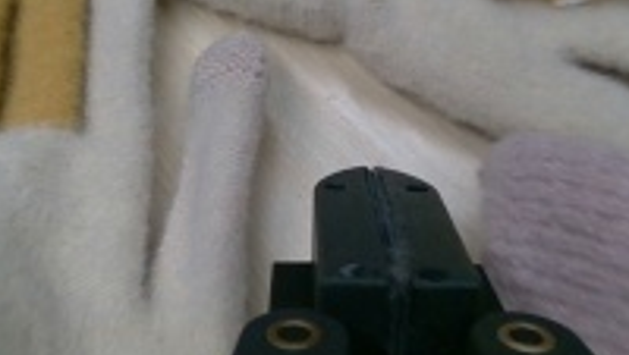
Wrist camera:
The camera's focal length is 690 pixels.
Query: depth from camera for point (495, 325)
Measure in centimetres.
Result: 7.4 cm
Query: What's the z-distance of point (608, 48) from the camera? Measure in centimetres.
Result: 15.0 cm
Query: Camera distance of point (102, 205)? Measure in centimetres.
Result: 14.2 cm
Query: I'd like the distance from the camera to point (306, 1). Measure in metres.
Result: 0.157 m
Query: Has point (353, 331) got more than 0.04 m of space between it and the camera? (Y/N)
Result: Y
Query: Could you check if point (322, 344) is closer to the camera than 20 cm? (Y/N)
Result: Y
